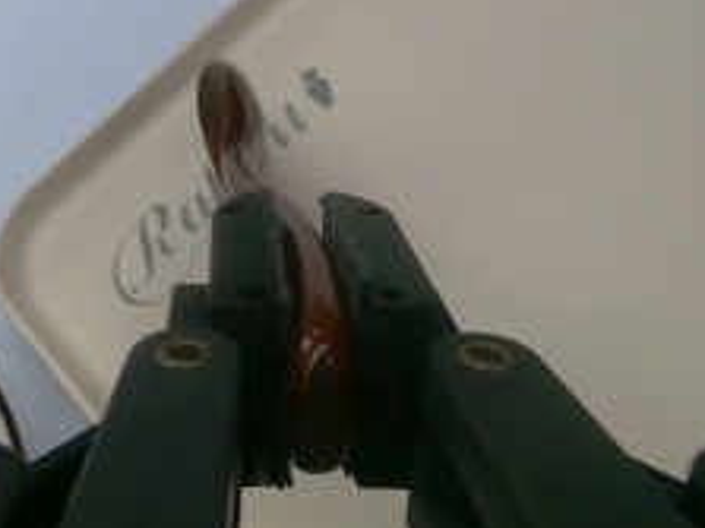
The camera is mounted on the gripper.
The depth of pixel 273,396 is 3.4 in.
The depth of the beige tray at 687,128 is 7.9 in.
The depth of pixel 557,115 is 8.3 in.
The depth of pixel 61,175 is 8.9 in.
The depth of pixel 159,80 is 9.5 in.
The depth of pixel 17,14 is 11.8 in.
